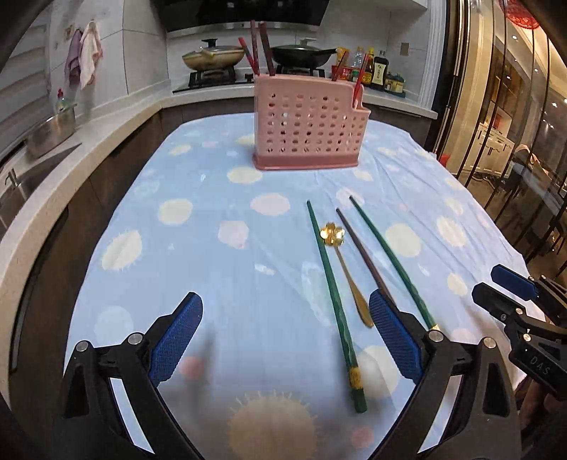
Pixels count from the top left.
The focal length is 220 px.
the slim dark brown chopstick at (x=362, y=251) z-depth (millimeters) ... 223
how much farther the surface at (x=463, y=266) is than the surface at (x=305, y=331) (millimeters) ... 51
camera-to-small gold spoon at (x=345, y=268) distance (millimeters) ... 208
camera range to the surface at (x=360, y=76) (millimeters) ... 299
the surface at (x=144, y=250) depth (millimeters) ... 206
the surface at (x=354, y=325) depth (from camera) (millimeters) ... 166
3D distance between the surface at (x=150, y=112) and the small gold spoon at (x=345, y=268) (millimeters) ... 754
